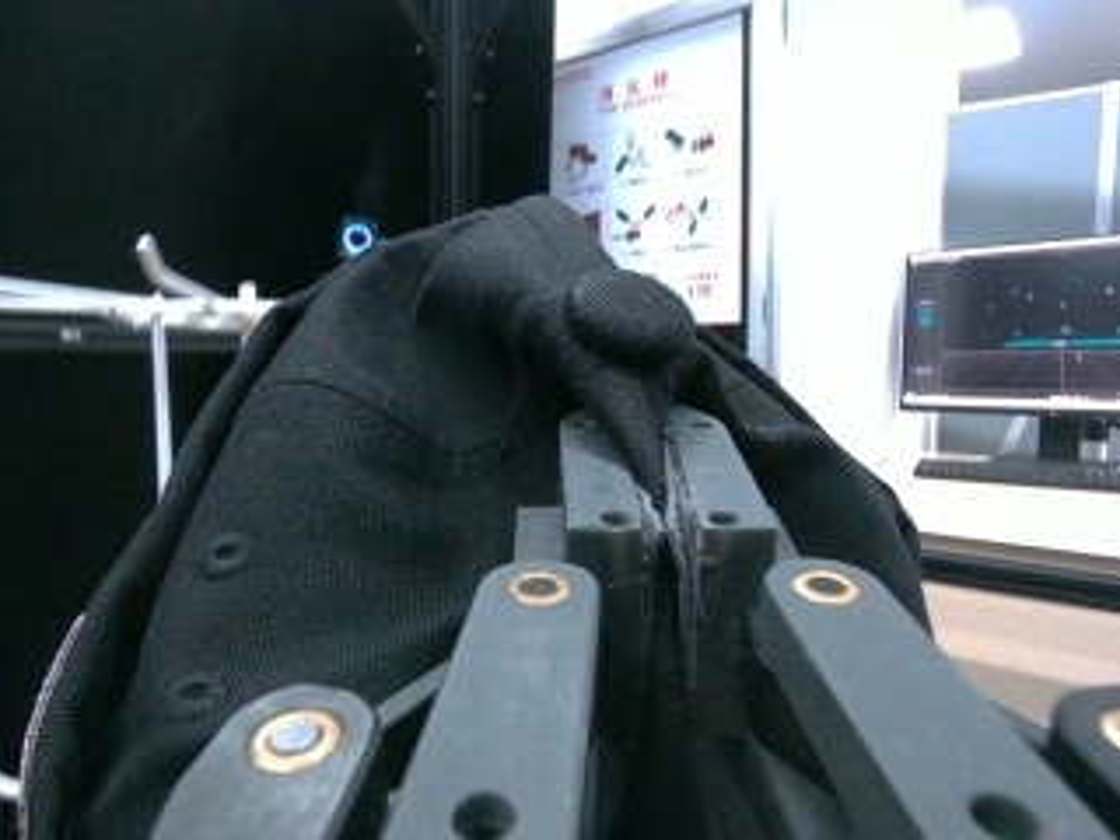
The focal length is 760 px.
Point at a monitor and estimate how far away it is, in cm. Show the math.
Location: (1086, 330)
Edges: (1076, 238), (1094, 440)
Apparent size = √((1094 - 1076)² + (440 - 238)²) = 203 px
Physical size ≈ 41.2 cm
Distance = focal length × physical size / apparent size = 760 × 41.2 / 203 = 154.2 cm
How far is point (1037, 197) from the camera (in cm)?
183.7
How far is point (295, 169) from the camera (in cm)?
115.8
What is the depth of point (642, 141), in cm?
160.9
